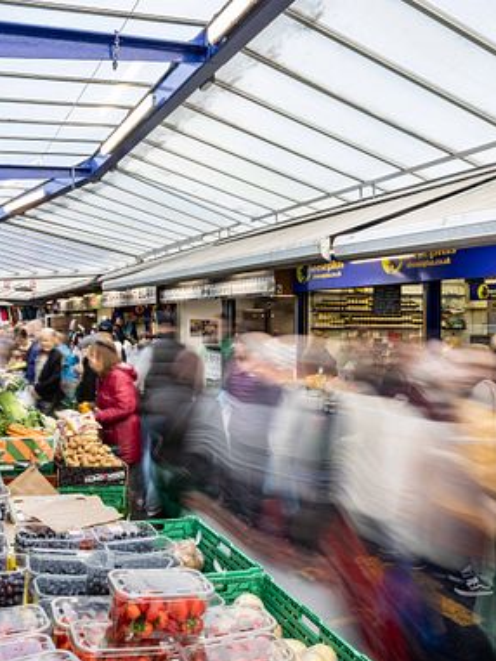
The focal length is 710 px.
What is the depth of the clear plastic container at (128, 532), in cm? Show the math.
Endpoints: (92, 534), (154, 526)
True size ≈ 22.8 cm
Size in pixels = √((154 - 92)² + (534 - 526)²) = 63 px
Depth = focal length · true size / size in pixels = 710 · 22.8 / 63 = 257.0 cm
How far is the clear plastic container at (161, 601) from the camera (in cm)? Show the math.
Endpoints: (110, 595), (214, 595)
True size ≈ 25.2 cm
Size in pixels = 214 - 110 = 104 px
Depth = focal length · true size / size in pixels = 710 · 25.2 / 104 = 172.0 cm
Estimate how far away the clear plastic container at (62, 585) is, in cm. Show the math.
Endpoints: (28, 589), (88, 581)
True size ≈ 16.8 cm
Size in pixels = √((88 - 28)² + (589 - 581)²) = 61 px
Depth = focal length · true size / size in pixels = 710 · 16.8 / 61 = 195.5 cm
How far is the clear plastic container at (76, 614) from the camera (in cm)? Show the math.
Endpoints: (48, 610), (109, 610)
True size ≈ 15.3 cm
Size in pixels = 109 - 48 = 61 px
Depth = focal length · true size / size in pixels = 710 · 15.3 / 61 = 178.1 cm
